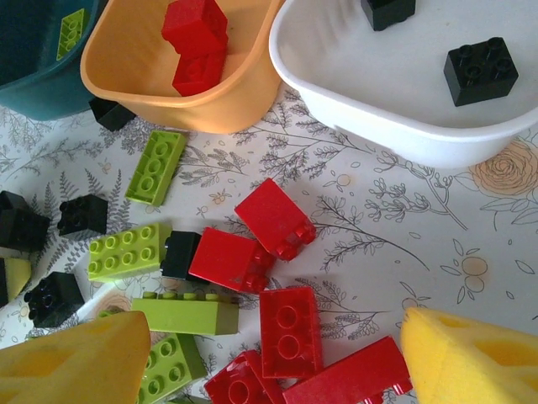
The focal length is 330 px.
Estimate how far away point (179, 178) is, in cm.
27.5
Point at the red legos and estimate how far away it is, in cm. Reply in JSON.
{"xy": [290, 329], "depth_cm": 18.8}
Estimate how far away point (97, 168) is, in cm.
31.1
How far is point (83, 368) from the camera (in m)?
0.063
